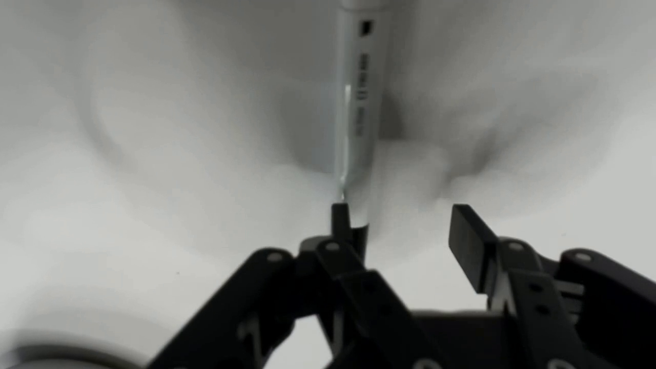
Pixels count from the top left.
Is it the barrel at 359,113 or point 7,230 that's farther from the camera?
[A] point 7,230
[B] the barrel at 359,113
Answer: A
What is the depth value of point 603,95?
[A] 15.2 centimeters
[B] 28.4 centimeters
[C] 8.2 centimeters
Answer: A
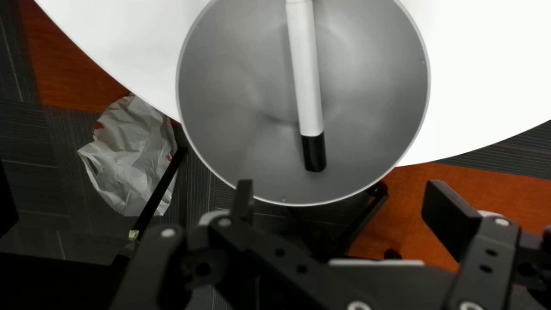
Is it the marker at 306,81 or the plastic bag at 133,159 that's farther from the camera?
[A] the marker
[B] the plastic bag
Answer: B
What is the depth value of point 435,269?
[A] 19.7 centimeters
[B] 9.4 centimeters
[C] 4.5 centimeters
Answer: B
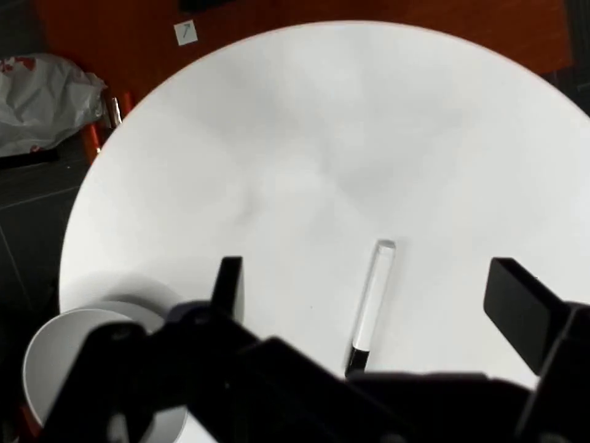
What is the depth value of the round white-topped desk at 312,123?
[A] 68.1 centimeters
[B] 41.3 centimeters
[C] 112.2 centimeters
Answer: B
